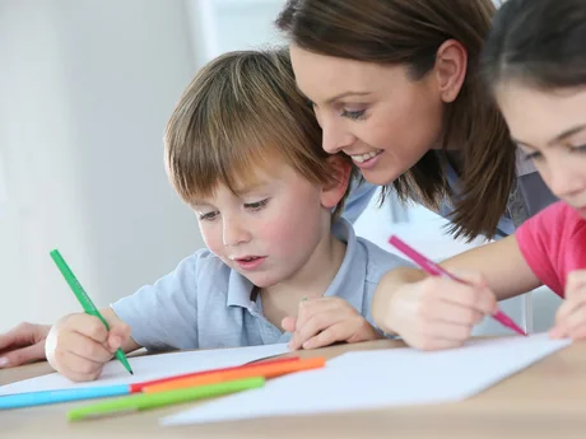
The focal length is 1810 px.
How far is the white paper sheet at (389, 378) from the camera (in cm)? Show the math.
Edge pixels: (163, 422), (566, 340)
Physical size across the view ≈ 29.2 cm
Size in pixels = √((566 − 163)² + (422 − 340)²) = 411 px
Distance from the camera = focal length × physical size / size in pixels = 1810 × 29.2 / 411 = 128.6 cm
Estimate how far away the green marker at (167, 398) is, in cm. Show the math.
Edge pixels: (67, 414), (264, 383)
Physical size across the view ≈ 14.5 cm
Size in pixels = √((264 − 67)² + (414 − 383)²) = 199 px
Distance from the camera = focal length × physical size / size in pixels = 1810 × 14.5 / 199 = 131.9 cm
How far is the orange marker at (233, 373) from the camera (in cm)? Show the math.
Edge pixels: (141, 391), (325, 360)
Physical size across the view ≈ 14.1 cm
Size in pixels = √((325 − 141)² + (391 − 360)²) = 187 px
Distance from the camera = focal length × physical size / size in pixels = 1810 × 14.1 / 187 = 136.5 cm
